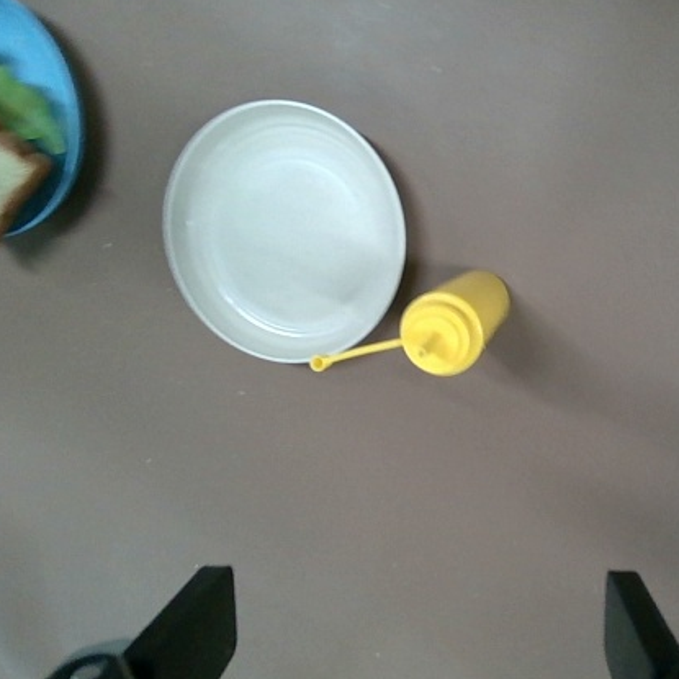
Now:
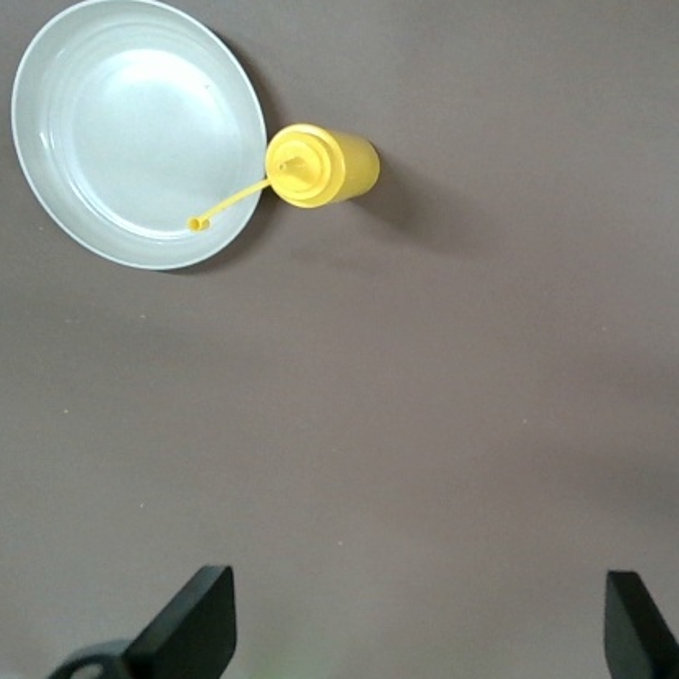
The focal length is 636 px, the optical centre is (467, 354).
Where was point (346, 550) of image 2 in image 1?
[384, 662]
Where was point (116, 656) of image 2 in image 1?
on the gripper
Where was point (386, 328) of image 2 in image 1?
[477, 462]
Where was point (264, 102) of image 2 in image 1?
[407, 220]
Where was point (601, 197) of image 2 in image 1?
out of view
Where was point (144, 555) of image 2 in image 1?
hidden
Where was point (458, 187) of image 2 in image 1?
[584, 345]
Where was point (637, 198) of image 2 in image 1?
out of view
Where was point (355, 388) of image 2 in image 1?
[432, 512]
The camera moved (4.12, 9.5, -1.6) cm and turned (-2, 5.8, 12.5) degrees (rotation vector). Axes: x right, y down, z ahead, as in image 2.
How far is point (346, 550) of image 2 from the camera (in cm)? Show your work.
In image 1: (384, 662)
Lens distortion: small
With the camera's turn undone = (384, 662) rotated by (2, -5.8, -12.5) degrees = (387, 656)
Shift in y = 656 - 550 = 106 px
Pixels from centre = 656 - 354 = 302 px
Depth = (focal length * move down - pixels from centre * move ahead) / shift = (636 * 9.5 - 302 * (-1.6)) / 106 = (6042 - (-483.2)) / 106 = 6525.2 / 106 = 61.6 cm
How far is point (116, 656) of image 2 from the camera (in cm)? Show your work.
In image 1: it moves with the camera, so can't triangulate
Depth ≈ 11.1 cm
